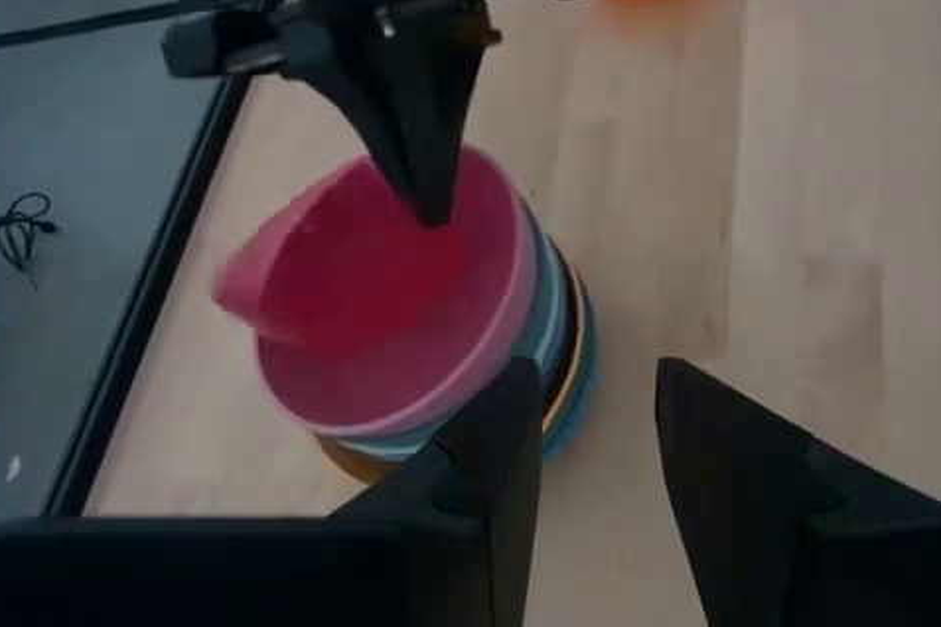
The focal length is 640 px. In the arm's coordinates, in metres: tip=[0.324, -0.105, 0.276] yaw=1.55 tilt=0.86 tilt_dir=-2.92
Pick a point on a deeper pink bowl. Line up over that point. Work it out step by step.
Deeper pink bowl: pixel (375, 292)
Spot straight below the gripper: (710, 539)
Gap right in the image ~ -0.137 m
Gap up in the image ~ 0.103 m
Image right, in the arm's axes = (cos(yaw), sin(yaw)) = (cos(1.55), sin(1.55)) = (0.021, 1.000)
Image up, in the arm's axes = (-sin(yaw), cos(yaw)) = (-1.000, 0.021)
Move = gap right * image right + gap up * image up = -0.137 * (0.021, 1.000) + 0.103 * (-1.000, 0.021) = (-0.106, -0.135) m
Target = tip + move = (0.324, -0.105) + (-0.106, -0.135) = (0.218, -0.240) m
Length of the move = sqrt((-0.106)**2 + (-0.135)**2) = 0.172 m
Already lined up (within 0.02 m)? 0.172 >= 0.02, so no
